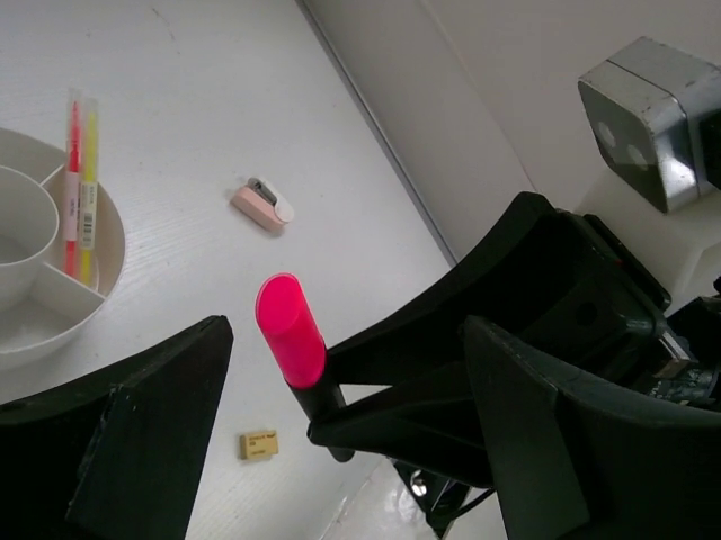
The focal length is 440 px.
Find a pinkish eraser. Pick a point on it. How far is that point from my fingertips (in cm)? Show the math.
Where the fingertips would meet: pixel (346, 324), depth ≈ 14.9 cm
Pinkish eraser: pixel (246, 199), depth ≈ 47.5 cm
Ahead = object depth - fingertip depth = 47.5 - 14.9 = 32.6 cm
Right of the fingertips ≈ -12.1 cm
Down from the fingertips ≈ -9.9 cm
Total distance = √(ahead² + right² + down²) = √(32.6² + (-12.1)² + (-9.9)²) = 36.2 cm
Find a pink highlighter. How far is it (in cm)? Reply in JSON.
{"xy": [284, 315], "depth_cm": 14.1}
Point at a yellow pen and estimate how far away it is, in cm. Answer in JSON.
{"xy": [88, 186], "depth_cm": 29.8}
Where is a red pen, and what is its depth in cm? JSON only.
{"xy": [71, 203], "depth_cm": 29.7}
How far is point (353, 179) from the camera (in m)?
0.638
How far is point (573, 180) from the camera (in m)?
0.646
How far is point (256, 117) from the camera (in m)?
0.553
